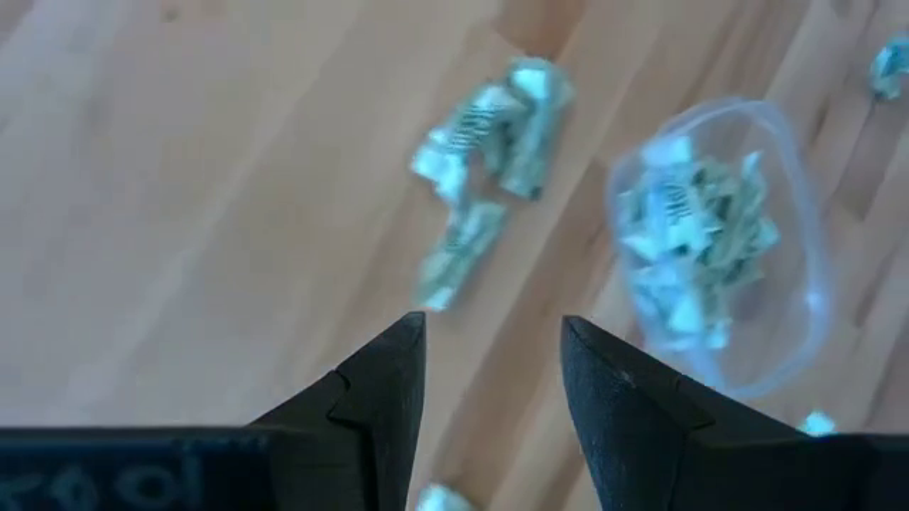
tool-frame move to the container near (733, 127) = Right: 16 cm, up: 4 cm, forward: 20 cm.
